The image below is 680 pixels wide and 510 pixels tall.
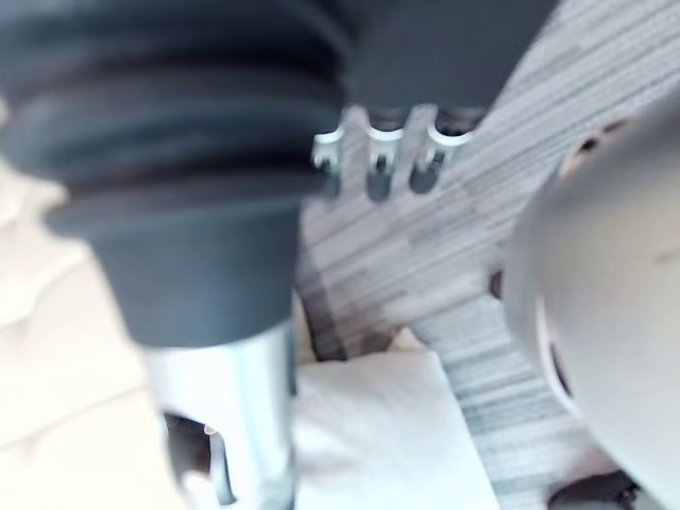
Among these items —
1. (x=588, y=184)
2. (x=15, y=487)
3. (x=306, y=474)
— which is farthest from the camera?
(x=15, y=487)

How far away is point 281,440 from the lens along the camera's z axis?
3.87 inches

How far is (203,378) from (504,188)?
0.54 m

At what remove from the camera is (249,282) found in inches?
2.96

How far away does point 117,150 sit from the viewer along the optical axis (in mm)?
49

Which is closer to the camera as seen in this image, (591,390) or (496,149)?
(591,390)

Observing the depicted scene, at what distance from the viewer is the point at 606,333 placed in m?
0.10

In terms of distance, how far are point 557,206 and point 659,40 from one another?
1.833 ft

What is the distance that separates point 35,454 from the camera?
1.238 ft

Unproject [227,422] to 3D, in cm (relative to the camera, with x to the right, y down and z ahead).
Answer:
(-2.9, 4.4, 9.0)

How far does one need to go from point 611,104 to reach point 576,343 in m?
0.53

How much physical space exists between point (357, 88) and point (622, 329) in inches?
4.00

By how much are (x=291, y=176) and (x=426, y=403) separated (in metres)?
0.43

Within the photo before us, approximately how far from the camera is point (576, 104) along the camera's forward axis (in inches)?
18.54

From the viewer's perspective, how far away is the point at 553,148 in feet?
1.57

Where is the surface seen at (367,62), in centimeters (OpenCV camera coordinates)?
(0.7, -4.1, 6.4)

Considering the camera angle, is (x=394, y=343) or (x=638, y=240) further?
(x=394, y=343)

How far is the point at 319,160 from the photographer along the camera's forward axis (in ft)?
0.41

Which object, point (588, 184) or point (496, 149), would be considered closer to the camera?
point (588, 184)

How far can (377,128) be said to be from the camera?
0.431 feet

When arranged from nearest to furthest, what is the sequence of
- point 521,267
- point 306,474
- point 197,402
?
point 197,402
point 521,267
point 306,474

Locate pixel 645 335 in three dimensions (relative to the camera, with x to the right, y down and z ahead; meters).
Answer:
(0.087, 0.019, 0.087)

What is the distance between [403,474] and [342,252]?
1.282 feet
